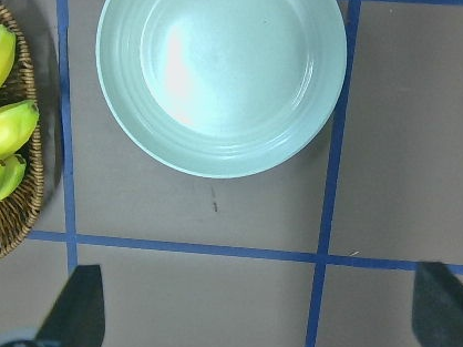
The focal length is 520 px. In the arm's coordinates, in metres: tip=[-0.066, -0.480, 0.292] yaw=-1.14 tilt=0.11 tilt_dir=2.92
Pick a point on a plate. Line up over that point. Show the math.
Plate: pixel (223, 39)
Where the gripper would land: (264, 95)
Offset right in the image ≈ -0.032 m
Offset up in the image ≈ 0.047 m
Image right, in the arm's axes = (cos(yaw), sin(yaw)) = (cos(-1.14), sin(-1.14)) = (0.418, -0.909)
Image up, in the arm's axes = (-sin(yaw), cos(yaw)) = (0.909, 0.418)
Move = offset right × image right + offset up × image up = -0.032 × (0.418, -0.909) + 0.047 × (0.909, 0.418) = (0.029, 0.049) m
Goal = tip + move = (-0.066, -0.480) + (0.029, 0.049) = (-0.037, -0.431) m
Length of the move = √(0.029² + 0.049²) = 0.057 m
Lined up before the move (within 0.02 m)? 0.057 ≥ 0.02, so no
